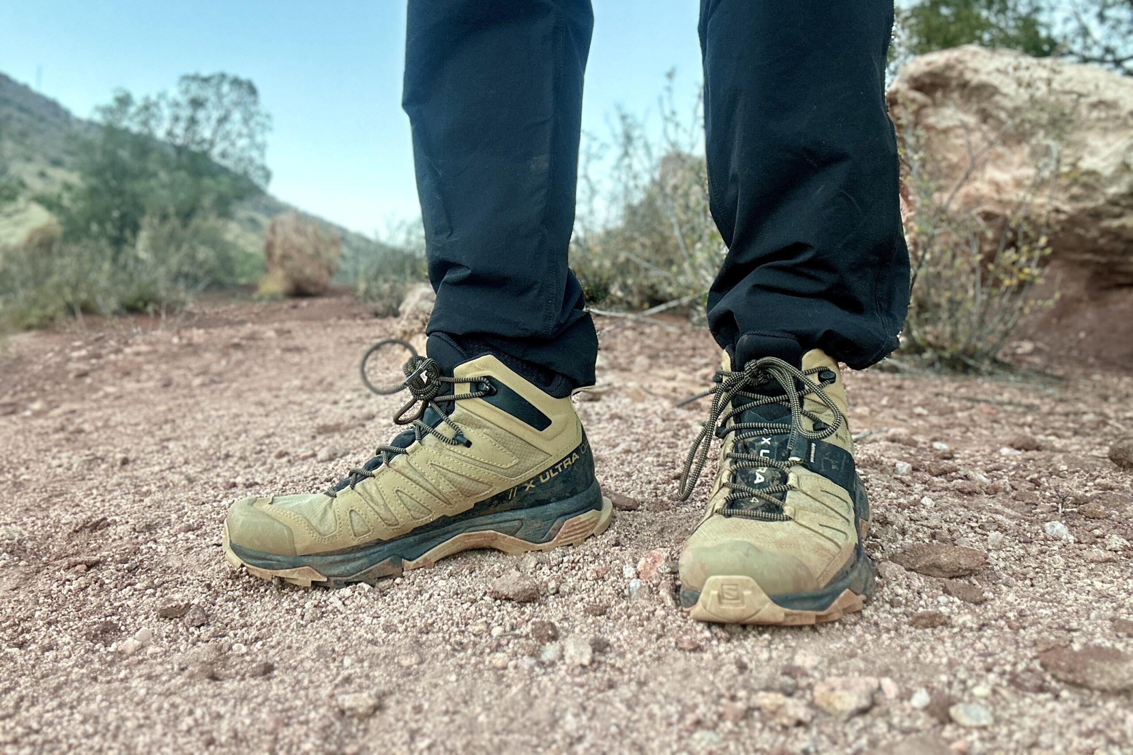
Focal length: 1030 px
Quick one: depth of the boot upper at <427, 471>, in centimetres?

75.7 centimetres, roughly.

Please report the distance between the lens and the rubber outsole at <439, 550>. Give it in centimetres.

Depth: 77.0 centimetres.

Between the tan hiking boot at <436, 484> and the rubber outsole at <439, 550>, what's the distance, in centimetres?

They're about 5.3 centimetres apart.

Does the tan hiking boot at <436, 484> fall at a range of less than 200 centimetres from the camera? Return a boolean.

True

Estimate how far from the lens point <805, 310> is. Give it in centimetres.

Point <805, 310> sits about 70.6 centimetres away.

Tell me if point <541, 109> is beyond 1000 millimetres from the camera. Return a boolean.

False

